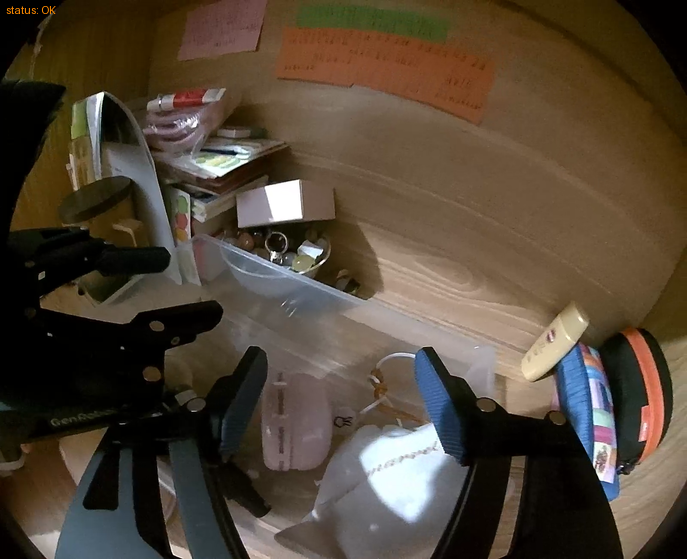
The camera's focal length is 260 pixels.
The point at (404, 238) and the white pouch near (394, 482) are 22.6 cm apart.
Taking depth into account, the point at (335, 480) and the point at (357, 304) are 11.4 cm apart.
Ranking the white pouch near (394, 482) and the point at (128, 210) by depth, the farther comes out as the point at (128, 210).
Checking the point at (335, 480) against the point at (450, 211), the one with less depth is the point at (335, 480).
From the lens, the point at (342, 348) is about 23.1 cm away.
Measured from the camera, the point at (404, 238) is 26.6 cm away.
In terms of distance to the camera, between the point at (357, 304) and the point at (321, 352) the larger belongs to the point at (321, 352).
